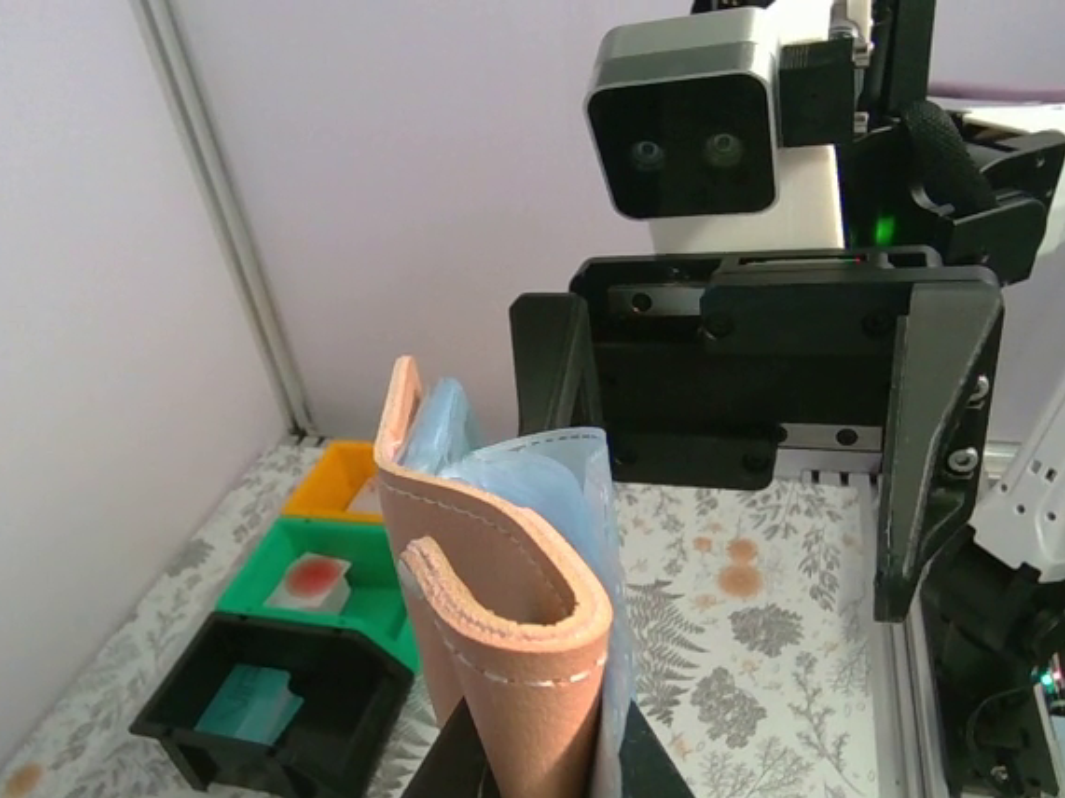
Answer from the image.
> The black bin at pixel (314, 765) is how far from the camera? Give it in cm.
The camera is separated from the black bin at pixel (314, 765) by 58.6 cm.
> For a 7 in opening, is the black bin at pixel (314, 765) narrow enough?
yep
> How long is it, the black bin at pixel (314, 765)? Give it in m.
Taking its longest dimension, the black bin at pixel (314, 765) measures about 0.186 m.
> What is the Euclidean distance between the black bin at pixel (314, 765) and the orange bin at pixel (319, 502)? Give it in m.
Between the black bin at pixel (314, 765) and the orange bin at pixel (319, 502), the distance is 0.303 m.
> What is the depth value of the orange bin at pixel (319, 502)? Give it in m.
Looking through the camera, the orange bin at pixel (319, 502) is about 0.827 m away.
